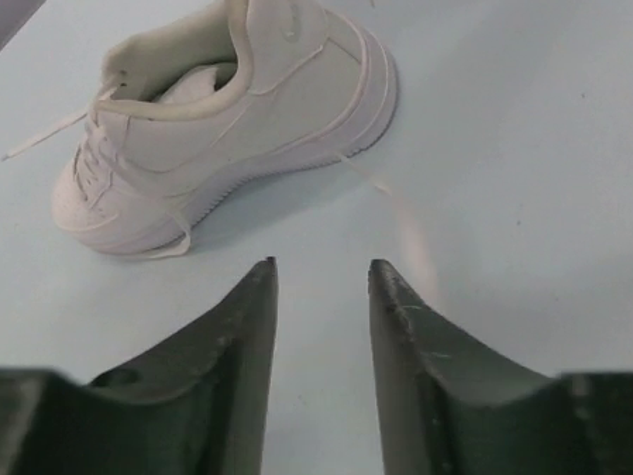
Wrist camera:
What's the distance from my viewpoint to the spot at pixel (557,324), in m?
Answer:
Relative to the camera, the spot at pixel (557,324) sits at a depth of 0.240 m.
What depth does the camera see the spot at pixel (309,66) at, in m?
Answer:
From the viewpoint of this photo, the spot at pixel (309,66) is 0.247 m away.
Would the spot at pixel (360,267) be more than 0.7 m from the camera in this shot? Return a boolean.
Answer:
False
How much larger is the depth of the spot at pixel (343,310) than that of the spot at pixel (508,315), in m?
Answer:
The camera's distance to the spot at pixel (343,310) is greater than its distance to the spot at pixel (508,315) by 0.054 m.
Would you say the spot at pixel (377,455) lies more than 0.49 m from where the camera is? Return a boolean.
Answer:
False
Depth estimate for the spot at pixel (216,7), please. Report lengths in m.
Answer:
In camera coordinates, the spot at pixel (216,7) has a depth of 0.271 m.
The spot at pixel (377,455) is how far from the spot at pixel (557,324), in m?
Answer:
The spot at pixel (557,324) and the spot at pixel (377,455) are 0.113 m apart.
